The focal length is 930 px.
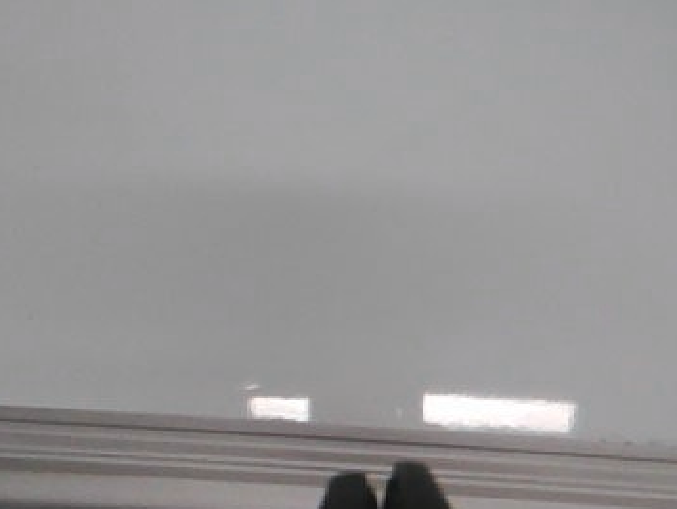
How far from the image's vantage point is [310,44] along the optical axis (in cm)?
19.4

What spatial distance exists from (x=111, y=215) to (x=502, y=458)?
0.088 m

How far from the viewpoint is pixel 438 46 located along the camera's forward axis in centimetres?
19.4

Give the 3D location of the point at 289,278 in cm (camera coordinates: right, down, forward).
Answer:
(-0.9, 0.5, 18.2)

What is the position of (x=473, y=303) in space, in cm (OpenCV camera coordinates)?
(2.6, 0.9, 18.0)

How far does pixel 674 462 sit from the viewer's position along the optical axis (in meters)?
0.168

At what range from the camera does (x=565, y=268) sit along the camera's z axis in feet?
0.597

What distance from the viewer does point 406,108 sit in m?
0.191

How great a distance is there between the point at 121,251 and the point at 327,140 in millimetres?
46

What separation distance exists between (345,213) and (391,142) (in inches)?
0.70

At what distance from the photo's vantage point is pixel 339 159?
0.189 meters

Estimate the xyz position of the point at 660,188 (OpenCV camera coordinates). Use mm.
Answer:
(65, -13, 187)

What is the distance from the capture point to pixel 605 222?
18.5 cm

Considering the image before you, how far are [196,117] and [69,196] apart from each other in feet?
0.096

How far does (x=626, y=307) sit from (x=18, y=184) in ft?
0.398

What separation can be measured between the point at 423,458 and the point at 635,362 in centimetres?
4.5

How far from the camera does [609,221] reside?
185 mm

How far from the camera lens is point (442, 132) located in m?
0.190
